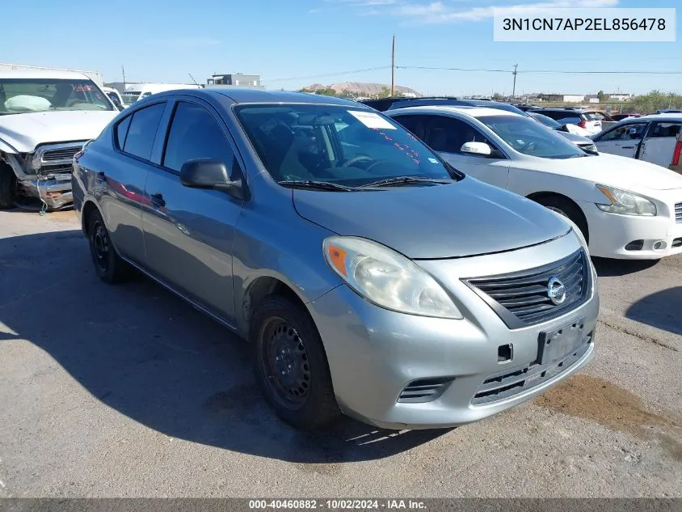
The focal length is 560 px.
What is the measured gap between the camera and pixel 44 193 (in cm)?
800

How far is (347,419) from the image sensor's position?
3.10 meters

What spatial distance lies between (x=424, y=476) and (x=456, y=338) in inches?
29.0

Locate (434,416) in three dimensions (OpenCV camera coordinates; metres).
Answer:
(0.41, 0.71, 2.47)

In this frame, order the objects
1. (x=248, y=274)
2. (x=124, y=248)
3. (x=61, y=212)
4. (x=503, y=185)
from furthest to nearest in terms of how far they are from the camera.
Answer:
(x=61, y=212) → (x=503, y=185) → (x=124, y=248) → (x=248, y=274)

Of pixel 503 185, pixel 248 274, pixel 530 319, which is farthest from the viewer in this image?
pixel 503 185

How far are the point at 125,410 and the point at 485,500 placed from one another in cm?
200

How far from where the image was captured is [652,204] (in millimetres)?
5353

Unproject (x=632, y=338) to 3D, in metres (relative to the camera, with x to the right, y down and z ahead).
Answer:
(2.17, 0.61, 4.15)

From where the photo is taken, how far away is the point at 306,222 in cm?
278

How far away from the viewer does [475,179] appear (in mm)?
3843

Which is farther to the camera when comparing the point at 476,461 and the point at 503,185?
the point at 503,185

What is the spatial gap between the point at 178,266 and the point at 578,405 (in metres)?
2.66

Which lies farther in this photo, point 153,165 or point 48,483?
point 153,165

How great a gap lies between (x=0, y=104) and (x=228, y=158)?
7.48m

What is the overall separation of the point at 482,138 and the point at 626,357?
134 inches

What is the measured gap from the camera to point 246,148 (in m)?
3.27

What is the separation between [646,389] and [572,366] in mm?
925

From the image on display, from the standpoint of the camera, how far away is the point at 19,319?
4404 mm

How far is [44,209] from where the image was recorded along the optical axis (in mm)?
8370

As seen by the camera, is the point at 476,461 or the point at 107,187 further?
the point at 107,187

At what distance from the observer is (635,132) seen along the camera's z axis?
442 inches

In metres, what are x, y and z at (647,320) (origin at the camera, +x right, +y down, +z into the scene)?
(2.47, 0.52, 4.49)
